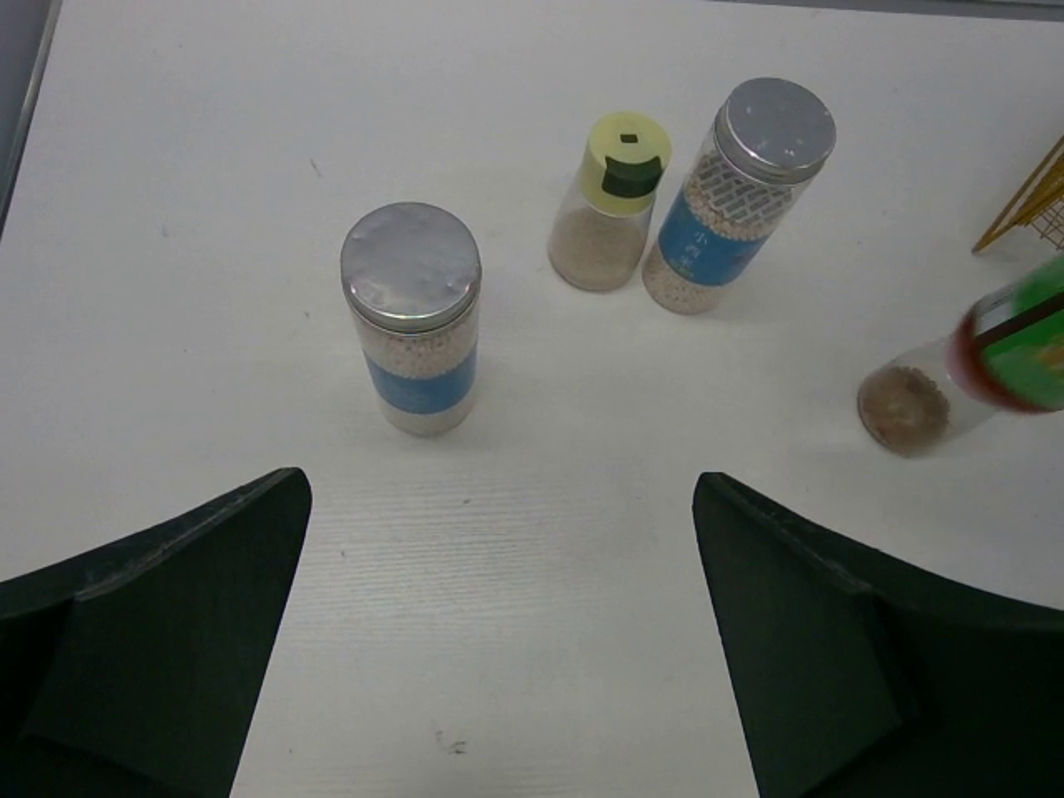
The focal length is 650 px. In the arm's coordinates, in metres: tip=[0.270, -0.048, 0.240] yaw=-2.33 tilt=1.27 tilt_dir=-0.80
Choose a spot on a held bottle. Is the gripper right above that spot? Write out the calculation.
Held bottle: at (998, 353)
Spot straight below the gripper: (471, 592)
Offset right in the image ≈ 0.260 m
Offset up in the image ≈ 0.108 m
Image right, in the arm's axes = (cos(yaw), sin(yaw)) = (cos(-2.33), sin(-2.33)) = (-0.688, -0.725)
Image up, in the arm's axes = (-sin(yaw), cos(yaw)) = (0.725, -0.688)
Move = offset right × image right + offset up × image up = 0.260 × (-0.688, -0.725) + 0.108 × (0.725, -0.688) = (-0.101, -0.263) m
Goal = tip + move = (0.270, -0.048) + (-0.101, -0.263) = (0.169, -0.311) m
Distance to move = √((-0.101)² + (-0.263)²) = 0.282 m
Lined up (within 0.02 m)? 0.282 ≥ 0.02, so no
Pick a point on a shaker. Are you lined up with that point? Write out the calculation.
Shaker: at (612, 200)
Spot straight below the gripper: (471, 592)
Offset right in the image ≈ 0.068 m
Offset up in the image ≈ 0.201 m
Image right, in the arm's axes = (cos(yaw), sin(yaw)) = (cos(-2.33), sin(-2.33)) = (-0.688, -0.725)
Image up, in the arm's axes = (-sin(yaw), cos(yaw)) = (0.725, -0.688)
Move = offset right × image right + offset up × image up = 0.068 × (-0.688, -0.725) + 0.201 × (0.725, -0.688) = (0.099, -0.188) m
Goal = tip + move = (0.270, -0.048) + (0.099, -0.188) = (0.369, -0.236) m
Distance to move = √(0.099² + (-0.188)²) = 0.212 m
Lined up (within 0.02 m)? 0.212 ≥ 0.02, so no
